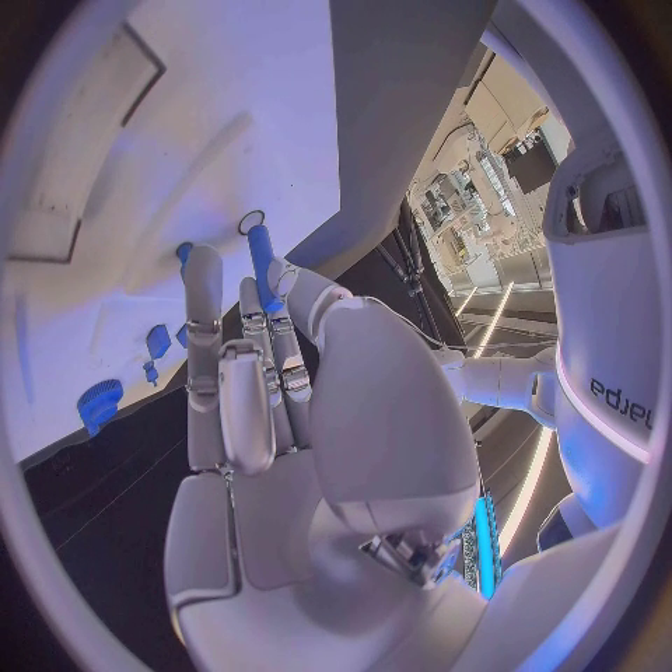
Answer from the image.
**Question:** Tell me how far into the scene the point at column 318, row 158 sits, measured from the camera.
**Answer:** 4.6 inches.

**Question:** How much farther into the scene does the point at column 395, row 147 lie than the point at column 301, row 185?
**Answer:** 1.0 inches.

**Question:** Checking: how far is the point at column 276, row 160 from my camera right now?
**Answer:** 3.7 inches.

